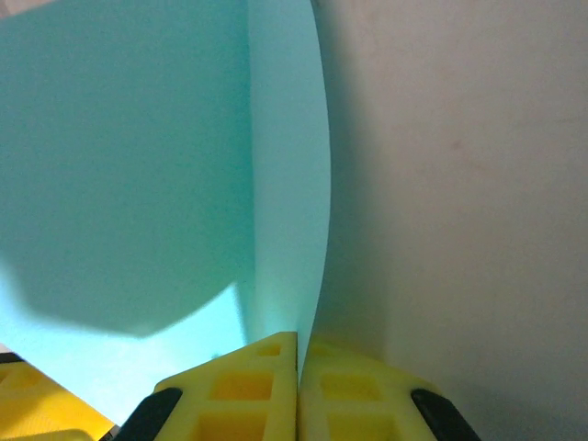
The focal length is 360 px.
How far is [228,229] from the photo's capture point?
0.356ft

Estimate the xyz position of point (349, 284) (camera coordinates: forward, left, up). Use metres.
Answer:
(0.080, -0.013, -0.014)

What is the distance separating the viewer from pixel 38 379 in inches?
4.91

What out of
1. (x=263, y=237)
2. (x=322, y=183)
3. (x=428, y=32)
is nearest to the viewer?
(x=428, y=32)

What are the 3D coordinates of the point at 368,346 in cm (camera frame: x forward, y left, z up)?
(8.1, -1.7, -2.8)

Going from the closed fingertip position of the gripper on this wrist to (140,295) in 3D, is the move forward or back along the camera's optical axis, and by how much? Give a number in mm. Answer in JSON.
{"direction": "forward", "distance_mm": 22}

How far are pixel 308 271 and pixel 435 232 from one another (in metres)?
0.03

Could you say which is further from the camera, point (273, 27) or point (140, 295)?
point (140, 295)

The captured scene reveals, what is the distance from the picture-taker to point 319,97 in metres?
0.07

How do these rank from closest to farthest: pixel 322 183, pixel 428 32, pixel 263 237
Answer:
pixel 428 32
pixel 322 183
pixel 263 237

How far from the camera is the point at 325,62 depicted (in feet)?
0.22

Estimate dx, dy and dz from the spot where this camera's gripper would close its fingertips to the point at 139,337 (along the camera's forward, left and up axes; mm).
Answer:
(25, 52, -5)

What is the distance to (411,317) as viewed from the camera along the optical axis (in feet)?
0.23

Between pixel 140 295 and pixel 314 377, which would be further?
pixel 140 295

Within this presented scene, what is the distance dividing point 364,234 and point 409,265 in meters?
0.01

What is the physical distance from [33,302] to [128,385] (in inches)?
1.58

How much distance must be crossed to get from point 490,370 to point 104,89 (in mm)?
117

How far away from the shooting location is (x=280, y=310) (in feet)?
0.32

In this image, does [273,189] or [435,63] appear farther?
[273,189]

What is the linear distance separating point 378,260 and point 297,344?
28 mm

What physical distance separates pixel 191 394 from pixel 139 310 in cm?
6.3

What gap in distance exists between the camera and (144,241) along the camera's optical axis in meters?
0.11

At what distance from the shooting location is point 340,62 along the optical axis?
6.5 centimetres

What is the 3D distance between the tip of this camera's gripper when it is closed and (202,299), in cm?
3.8

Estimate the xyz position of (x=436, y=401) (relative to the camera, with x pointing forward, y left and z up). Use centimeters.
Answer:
(6.0, -2.4, -3.1)

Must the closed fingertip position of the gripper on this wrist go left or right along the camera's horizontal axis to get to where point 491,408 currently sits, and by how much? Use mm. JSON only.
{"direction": "right", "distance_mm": 34}

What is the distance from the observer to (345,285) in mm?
81
